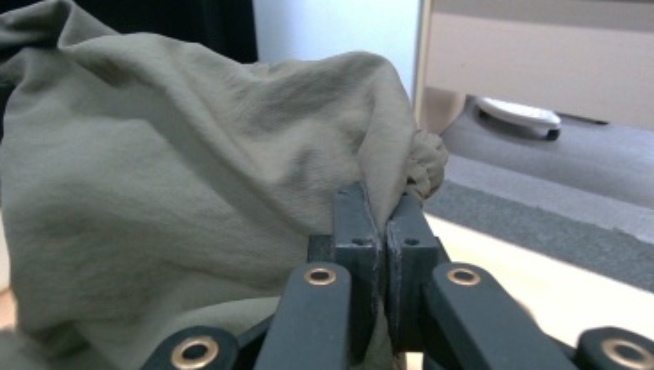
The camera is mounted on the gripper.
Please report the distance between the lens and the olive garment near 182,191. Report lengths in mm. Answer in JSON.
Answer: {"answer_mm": 122}
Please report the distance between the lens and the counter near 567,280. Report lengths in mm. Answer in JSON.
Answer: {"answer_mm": 304}
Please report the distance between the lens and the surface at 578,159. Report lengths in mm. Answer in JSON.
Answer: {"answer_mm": 1546}
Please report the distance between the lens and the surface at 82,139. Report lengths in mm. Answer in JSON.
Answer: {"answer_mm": 141}
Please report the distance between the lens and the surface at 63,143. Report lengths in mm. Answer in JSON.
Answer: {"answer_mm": 142}
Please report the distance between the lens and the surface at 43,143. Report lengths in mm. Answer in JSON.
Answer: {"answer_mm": 143}
